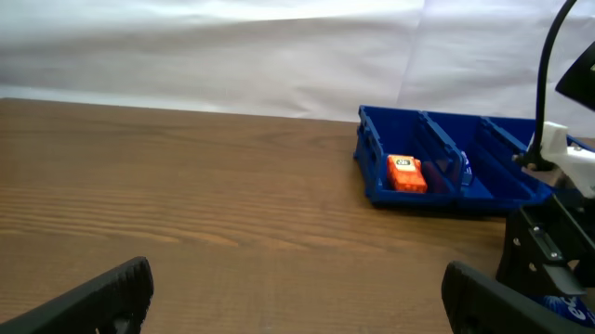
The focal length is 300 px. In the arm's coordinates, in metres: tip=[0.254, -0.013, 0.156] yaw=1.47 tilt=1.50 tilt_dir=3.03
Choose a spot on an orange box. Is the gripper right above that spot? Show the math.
Orange box: at (403, 166)
Where the gripper would land: below the image
Error right in the image ~ 0.138 m
Error up in the image ~ 0.279 m
Image right, in the arm's axes = (cos(yaw), sin(yaw)) = (cos(1.47), sin(1.47)) = (0.101, 0.995)
Image up, in the arm's axes = (-sin(yaw), cos(yaw)) = (-0.995, 0.101)
Move = error right * image right + error up * image up = 0.138 * (0.101, 0.995) + 0.279 * (-0.995, 0.101) = (-0.264, 0.165) m
Target = tip + move = (0.254, -0.013) + (-0.264, 0.165) = (-0.010, 0.152) m
Distance to move = sqrt((-0.264)**2 + 0.165**2) = 0.311 m
Lined up (within 0.02 m)? 0.311 >= 0.02, so no
